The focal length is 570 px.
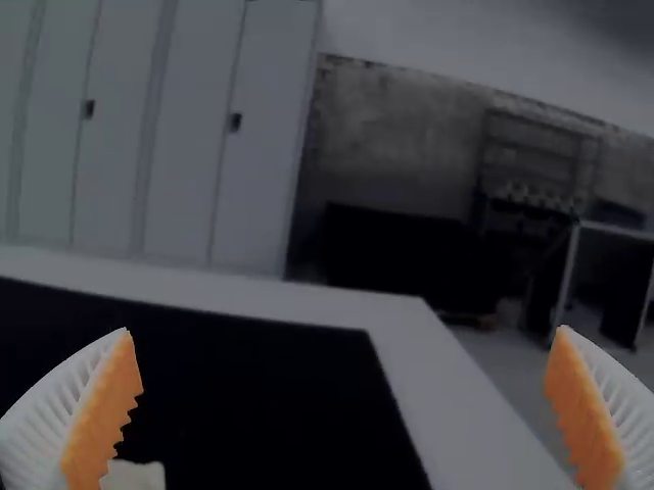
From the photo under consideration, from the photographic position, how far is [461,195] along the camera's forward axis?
4.250m

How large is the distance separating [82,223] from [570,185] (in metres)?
3.741

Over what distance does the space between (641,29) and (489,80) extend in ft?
5.704

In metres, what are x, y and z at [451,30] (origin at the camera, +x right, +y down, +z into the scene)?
(0.867, -1.679, 3.822)

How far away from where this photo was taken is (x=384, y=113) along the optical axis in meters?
4.011

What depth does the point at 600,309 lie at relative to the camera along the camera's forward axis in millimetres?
4639

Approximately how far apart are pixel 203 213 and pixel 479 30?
2.434 m

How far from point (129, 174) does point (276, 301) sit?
8.858 ft

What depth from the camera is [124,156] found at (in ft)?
11.057

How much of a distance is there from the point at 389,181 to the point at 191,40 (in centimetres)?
180.6

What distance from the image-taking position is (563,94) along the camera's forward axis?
407.7 centimetres

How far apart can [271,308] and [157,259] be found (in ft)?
9.068

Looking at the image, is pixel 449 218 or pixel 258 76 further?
pixel 449 218

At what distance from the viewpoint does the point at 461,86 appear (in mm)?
3997

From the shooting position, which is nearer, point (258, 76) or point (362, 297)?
point (362, 297)

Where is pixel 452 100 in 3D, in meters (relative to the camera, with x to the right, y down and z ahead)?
(0.881, -1.163, 4.026)

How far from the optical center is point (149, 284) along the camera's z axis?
1.029 metres

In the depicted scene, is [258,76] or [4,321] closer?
[4,321]

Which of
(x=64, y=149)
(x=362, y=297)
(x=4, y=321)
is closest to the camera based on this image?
(x=4, y=321)

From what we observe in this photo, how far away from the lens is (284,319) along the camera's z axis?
3.252 ft

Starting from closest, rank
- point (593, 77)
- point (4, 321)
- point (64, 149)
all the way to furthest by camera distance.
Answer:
point (4, 321), point (64, 149), point (593, 77)

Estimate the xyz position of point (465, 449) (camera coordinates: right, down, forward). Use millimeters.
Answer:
(159, 237, 636)

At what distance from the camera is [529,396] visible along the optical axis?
271.4 cm
